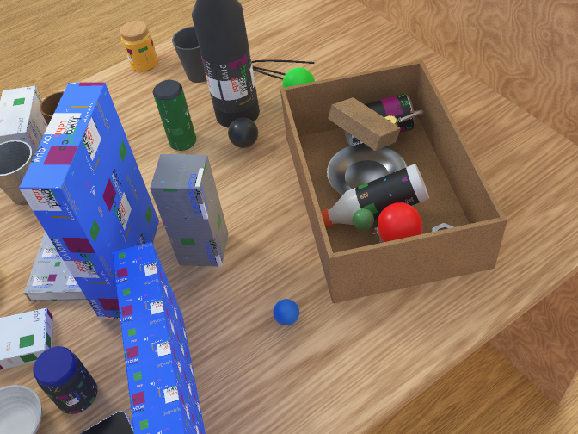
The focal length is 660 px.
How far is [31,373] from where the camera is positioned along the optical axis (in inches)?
38.92

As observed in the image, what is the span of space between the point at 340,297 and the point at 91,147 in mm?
422

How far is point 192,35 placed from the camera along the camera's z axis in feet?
4.488

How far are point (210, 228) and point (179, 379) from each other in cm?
27.9

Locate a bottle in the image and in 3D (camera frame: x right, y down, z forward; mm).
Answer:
[378, 195], at (142, -33, 1044)

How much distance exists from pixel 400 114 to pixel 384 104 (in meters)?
0.033

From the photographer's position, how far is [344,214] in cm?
106.7

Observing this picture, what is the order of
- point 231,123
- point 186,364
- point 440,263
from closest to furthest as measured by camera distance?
point 186,364 < point 440,263 < point 231,123

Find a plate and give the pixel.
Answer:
[361,166]

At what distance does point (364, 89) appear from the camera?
46.99 inches

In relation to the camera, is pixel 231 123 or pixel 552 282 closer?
pixel 552 282

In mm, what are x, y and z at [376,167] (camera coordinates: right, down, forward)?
(156, -88, 1178)

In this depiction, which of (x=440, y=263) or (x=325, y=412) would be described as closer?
(x=325, y=412)

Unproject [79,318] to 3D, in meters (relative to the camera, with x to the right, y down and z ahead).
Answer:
(-0.330, 0.159, 1.043)

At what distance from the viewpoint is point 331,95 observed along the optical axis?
1.190 metres

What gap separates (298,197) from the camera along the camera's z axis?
1159 millimetres

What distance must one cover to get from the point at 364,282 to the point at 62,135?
1.552ft

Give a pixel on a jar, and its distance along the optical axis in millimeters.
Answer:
(138, 46), 1370 millimeters

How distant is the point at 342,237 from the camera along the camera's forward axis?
1.091m

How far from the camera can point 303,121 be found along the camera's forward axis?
4.020 feet
